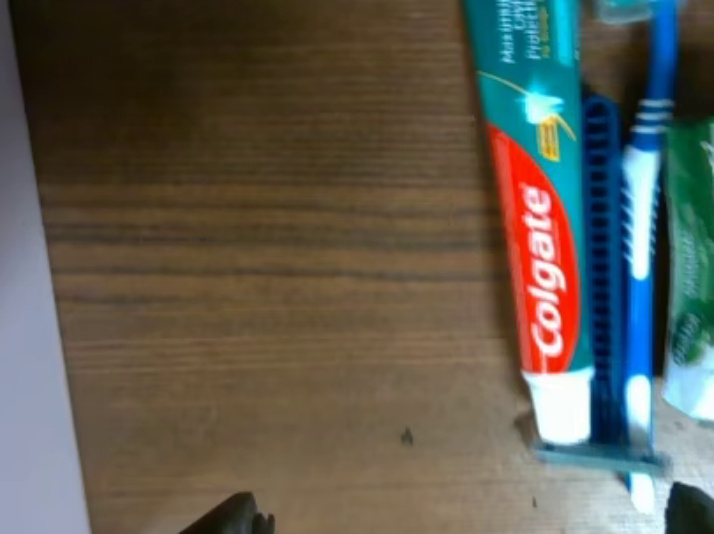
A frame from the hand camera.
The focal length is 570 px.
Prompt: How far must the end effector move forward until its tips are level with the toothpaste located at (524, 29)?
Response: Roughly 100 mm.

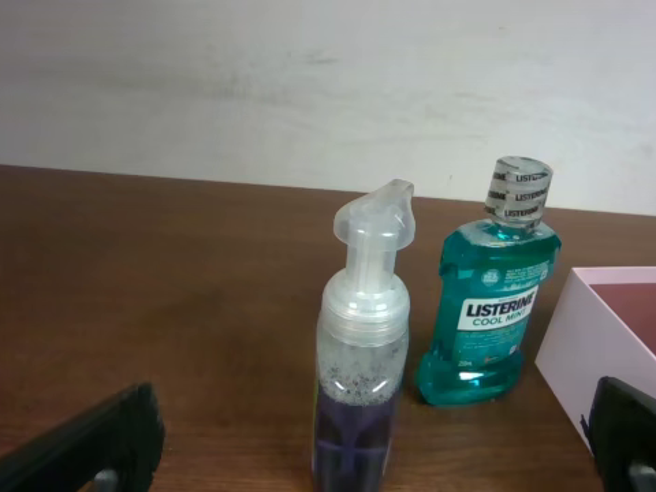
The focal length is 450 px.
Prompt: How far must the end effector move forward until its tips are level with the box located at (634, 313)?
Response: Roughly 204 mm.

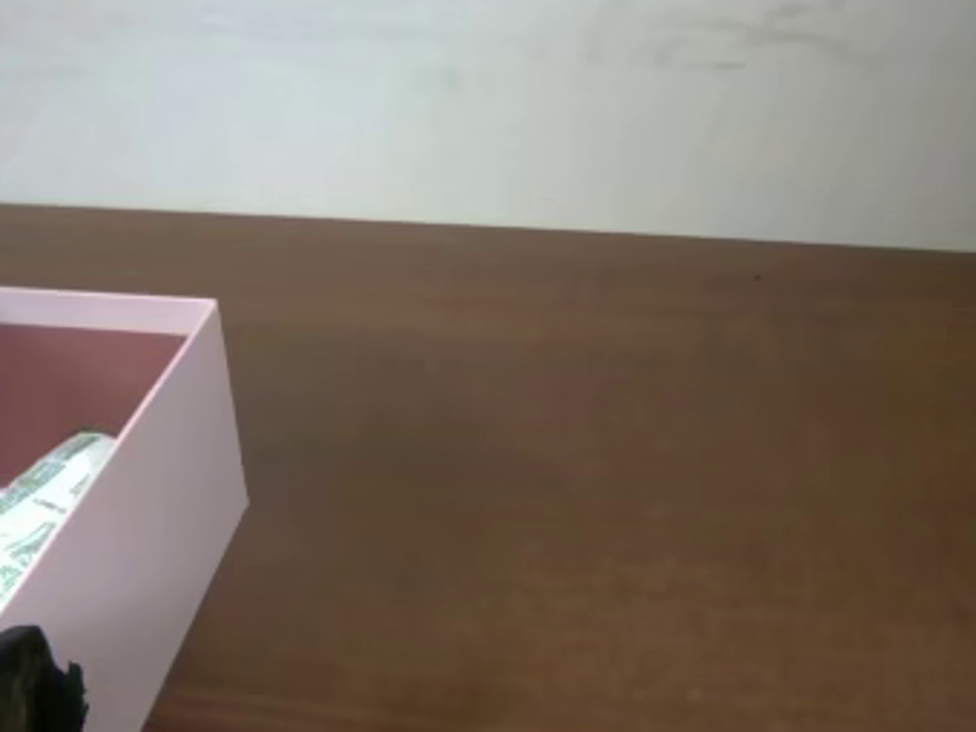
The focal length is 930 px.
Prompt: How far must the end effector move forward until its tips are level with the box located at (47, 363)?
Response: Roughly 232 mm.

